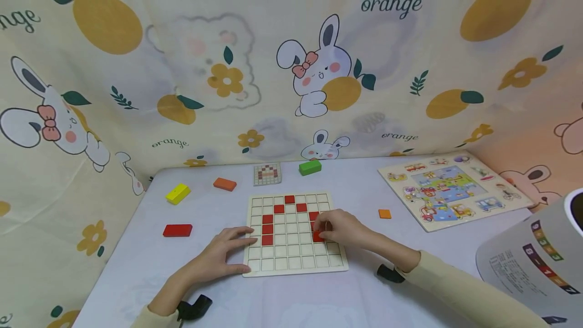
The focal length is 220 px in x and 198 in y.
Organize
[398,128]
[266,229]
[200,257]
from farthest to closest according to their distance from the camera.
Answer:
[398,128] → [266,229] → [200,257]

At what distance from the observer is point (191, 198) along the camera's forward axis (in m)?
0.605

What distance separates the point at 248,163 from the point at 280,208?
0.209m

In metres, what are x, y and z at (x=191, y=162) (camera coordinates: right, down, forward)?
(-0.294, -0.004, 0.677)

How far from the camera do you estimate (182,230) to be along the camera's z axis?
0.530 meters

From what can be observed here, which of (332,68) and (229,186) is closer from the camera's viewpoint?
(332,68)

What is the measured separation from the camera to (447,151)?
67.9 cm

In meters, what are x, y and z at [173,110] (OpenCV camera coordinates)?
(-0.254, -0.134, 0.490)

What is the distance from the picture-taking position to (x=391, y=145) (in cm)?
63.3

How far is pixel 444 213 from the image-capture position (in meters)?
0.522

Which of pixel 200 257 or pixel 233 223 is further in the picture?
pixel 233 223

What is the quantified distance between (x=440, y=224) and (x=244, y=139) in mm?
527

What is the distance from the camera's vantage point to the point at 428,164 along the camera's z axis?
0.647 m

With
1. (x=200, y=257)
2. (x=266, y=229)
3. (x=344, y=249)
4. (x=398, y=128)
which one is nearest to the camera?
(x=200, y=257)

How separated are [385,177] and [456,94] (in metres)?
0.269

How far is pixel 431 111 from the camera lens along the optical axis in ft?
1.709

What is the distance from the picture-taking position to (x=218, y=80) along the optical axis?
1.417 ft

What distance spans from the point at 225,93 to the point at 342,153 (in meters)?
0.389

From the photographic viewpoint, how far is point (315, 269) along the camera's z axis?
0.452 metres

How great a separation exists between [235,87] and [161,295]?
0.443 meters

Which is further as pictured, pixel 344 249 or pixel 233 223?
pixel 233 223

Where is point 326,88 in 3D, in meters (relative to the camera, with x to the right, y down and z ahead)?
(0.089, -0.183, 0.480)

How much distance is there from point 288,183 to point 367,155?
267 mm
